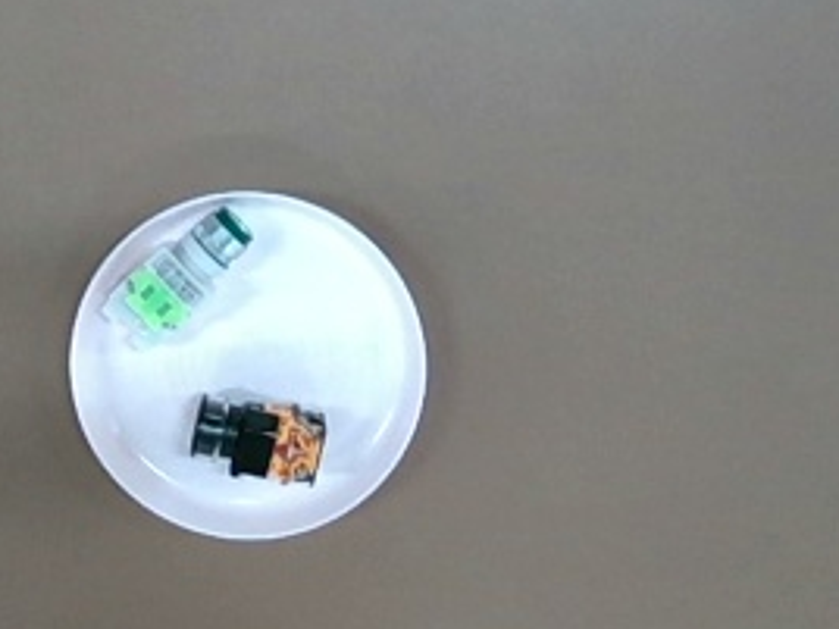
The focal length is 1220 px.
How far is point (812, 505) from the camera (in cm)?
64.7
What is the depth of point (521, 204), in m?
0.630
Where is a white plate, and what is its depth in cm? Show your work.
Location: (311, 323)
Opposite edges: (124, 241), (372, 489)
Span in the image = sqrt((372 - 124)**2 + (489 - 241)**2) = 351 px
Real span ~ 18.3 cm
Depth = focal length * real span / span in the image = 1220 * 18.3 / 351 = 63.6 cm
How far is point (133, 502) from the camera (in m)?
0.658
